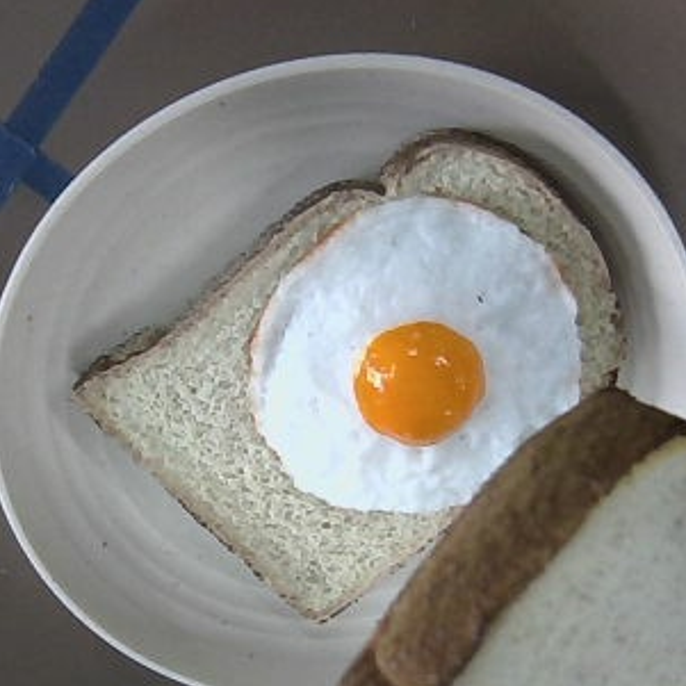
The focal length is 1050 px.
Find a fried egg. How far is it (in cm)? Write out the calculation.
Position in the image: (413, 349)
Edge pixels: (284, 469), (535, 244)
Span in pixels = sqrt((535 - 284)^2 + (469 - 244)^2) = 337 px
Actual span: about 9.1 cm
Distance from the camera = focal length * actual span / span in pixels = 1050 * 9.1 / 337 = 28.4 cm
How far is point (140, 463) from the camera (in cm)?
31.5
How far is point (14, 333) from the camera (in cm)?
27.4
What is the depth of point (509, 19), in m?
0.27
